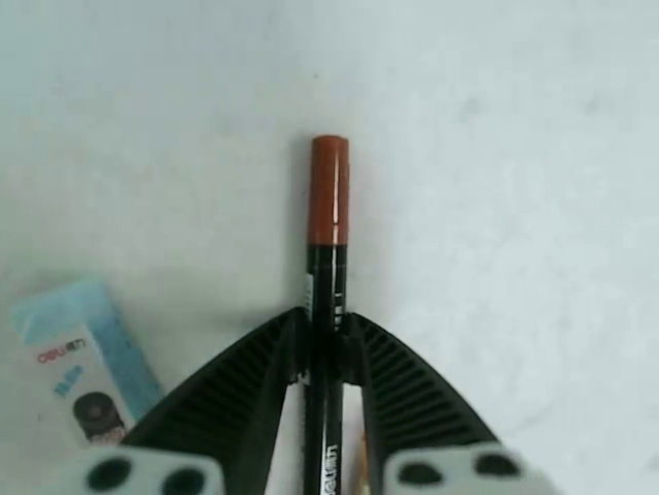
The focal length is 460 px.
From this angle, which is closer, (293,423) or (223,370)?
(223,370)

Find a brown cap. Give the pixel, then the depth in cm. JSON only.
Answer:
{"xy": [330, 190], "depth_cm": 12.5}

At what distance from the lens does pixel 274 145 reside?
0.402ft

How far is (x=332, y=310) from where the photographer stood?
127mm

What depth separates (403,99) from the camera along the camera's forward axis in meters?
0.125

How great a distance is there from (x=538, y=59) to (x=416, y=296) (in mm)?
72

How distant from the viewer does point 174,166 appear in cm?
12.0

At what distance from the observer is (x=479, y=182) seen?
130mm

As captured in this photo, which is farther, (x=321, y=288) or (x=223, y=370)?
(x=321, y=288)

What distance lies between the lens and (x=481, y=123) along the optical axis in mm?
126

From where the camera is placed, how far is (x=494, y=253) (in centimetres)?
13.4

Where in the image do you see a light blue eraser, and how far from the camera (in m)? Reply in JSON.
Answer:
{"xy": [85, 362], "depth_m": 0.117}

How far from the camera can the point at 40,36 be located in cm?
11.2

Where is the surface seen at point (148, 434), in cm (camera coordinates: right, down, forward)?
(-3.3, 3.4, 8.5)

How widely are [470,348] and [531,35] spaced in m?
0.089

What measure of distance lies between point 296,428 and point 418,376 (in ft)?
0.180

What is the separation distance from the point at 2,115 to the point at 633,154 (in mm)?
166

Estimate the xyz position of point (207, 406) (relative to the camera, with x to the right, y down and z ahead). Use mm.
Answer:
(-24, 31, 92)
